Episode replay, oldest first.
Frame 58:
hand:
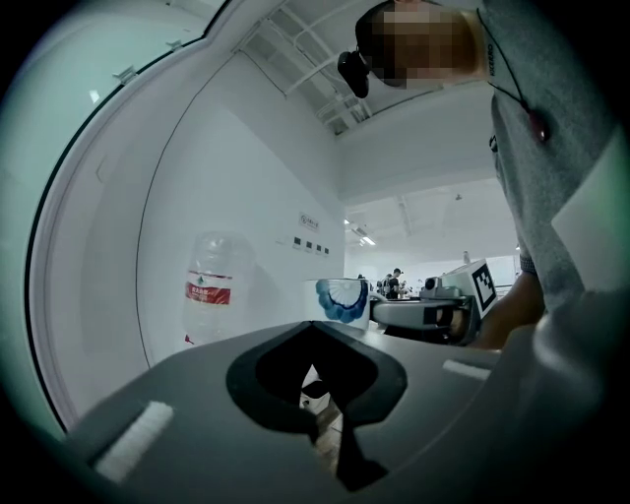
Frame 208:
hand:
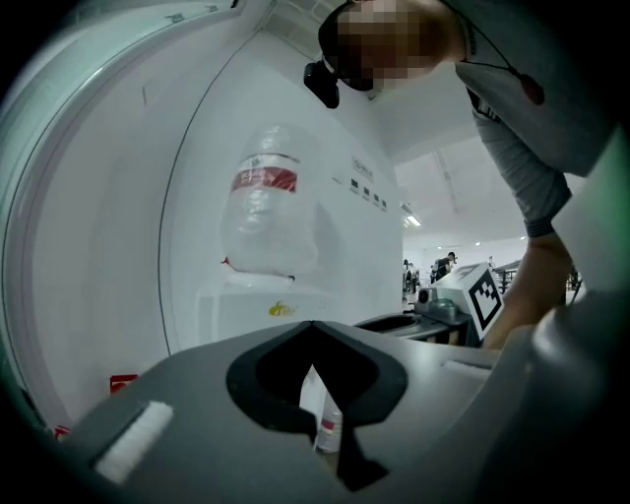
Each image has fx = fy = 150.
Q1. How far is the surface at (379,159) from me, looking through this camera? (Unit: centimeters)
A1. 121.4

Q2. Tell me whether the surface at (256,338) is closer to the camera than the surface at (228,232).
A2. Yes

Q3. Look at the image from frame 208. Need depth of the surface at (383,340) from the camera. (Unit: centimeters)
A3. 7.3

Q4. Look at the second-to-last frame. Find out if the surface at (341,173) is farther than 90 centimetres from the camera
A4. Yes

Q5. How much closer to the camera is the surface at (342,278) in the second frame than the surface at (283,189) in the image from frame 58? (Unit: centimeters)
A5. 26.9

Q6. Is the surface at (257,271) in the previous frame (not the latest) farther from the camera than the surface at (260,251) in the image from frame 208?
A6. Yes

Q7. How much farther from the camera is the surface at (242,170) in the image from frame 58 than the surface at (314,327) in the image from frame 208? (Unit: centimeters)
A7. 65.2

